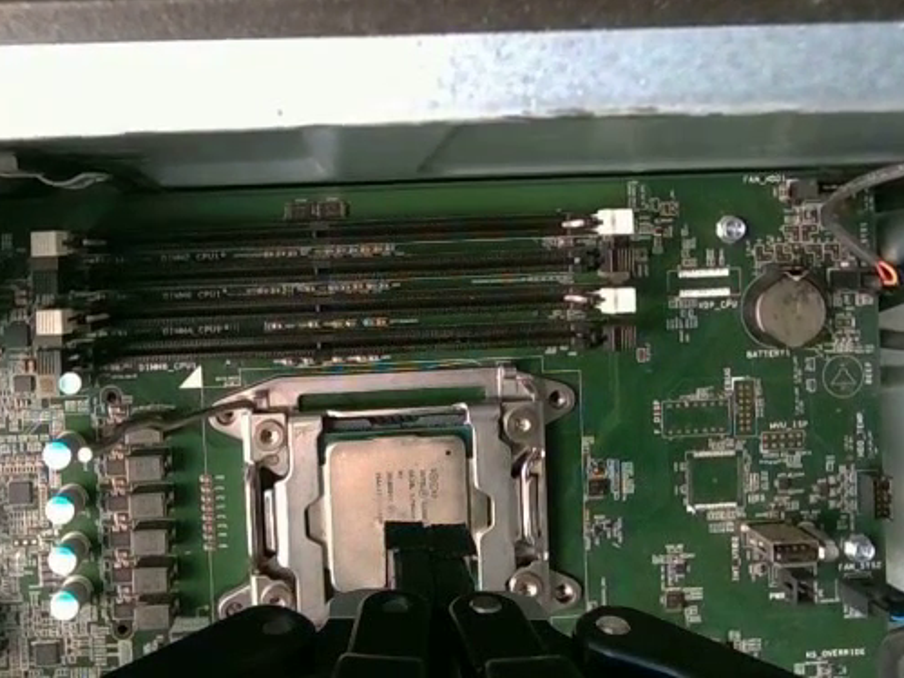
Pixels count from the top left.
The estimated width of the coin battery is 0.024 m.
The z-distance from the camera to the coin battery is 0.200 m.
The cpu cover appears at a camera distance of 0.195 m.
